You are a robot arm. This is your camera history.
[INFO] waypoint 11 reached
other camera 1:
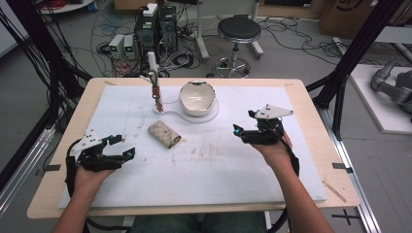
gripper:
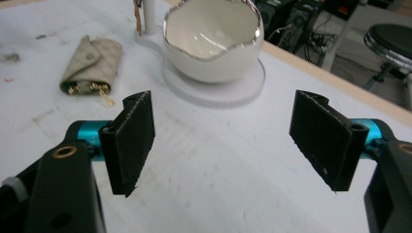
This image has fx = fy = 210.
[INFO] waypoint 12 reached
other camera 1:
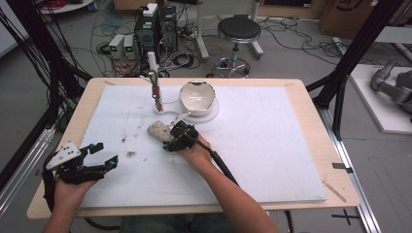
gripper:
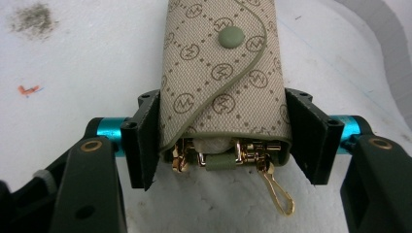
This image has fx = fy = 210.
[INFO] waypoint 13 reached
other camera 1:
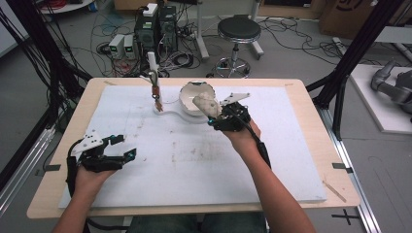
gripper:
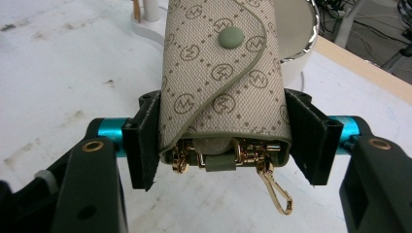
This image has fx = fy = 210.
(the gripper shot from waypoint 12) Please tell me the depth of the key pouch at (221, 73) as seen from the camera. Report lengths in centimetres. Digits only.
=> 8.1
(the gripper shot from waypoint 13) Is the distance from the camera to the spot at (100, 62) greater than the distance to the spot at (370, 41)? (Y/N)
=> N
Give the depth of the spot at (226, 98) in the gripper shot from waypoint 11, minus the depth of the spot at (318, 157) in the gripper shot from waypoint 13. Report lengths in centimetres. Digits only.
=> 21.8
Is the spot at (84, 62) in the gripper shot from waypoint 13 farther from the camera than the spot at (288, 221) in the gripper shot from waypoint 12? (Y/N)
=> Y
